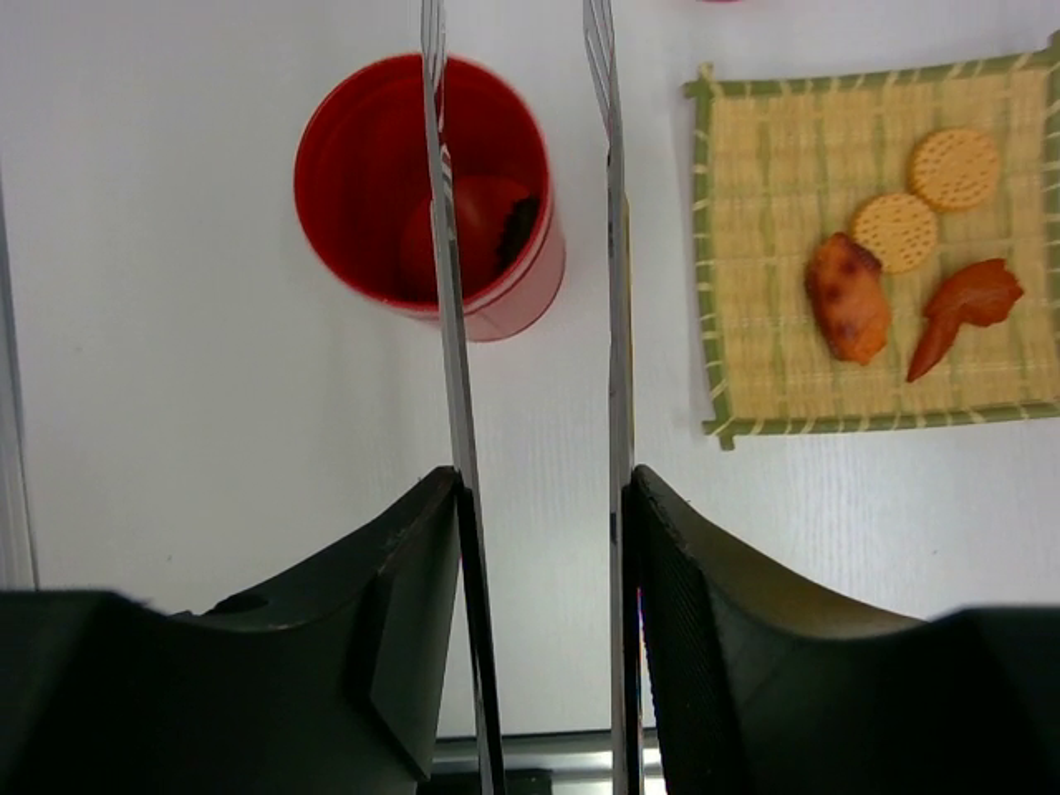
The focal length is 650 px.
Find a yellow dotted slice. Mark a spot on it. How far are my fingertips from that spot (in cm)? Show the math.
Where the fingertips would meet: pixel (542, 482), depth ≈ 14.9 cm
Yellow dotted slice: pixel (896, 224), depth ≈ 37.3 cm
Ahead = object depth - fingertip depth = 37.3 - 14.9 = 22.4 cm
Right of the fingertips ≈ 20.8 cm
Down from the fingertips ≈ -12.1 cm
Distance = √(ahead² + right² + down²) = √(22.4² + 20.8² + (-12.1)²) = 32.9 cm
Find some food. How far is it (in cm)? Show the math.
Position in the image: (845, 290)
Edges: (834, 234), (861, 363)
Size in pixels = √((861 - 834)² + (363 - 234)²) = 132 px
Actual size ≈ 7.7 cm
Distance from the camera = focal length · actual size / size in pixels = 650 · 7.7 / 132 = 37.9 cm
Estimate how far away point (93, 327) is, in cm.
43.1
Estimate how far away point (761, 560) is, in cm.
9.2
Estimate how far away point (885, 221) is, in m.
0.374
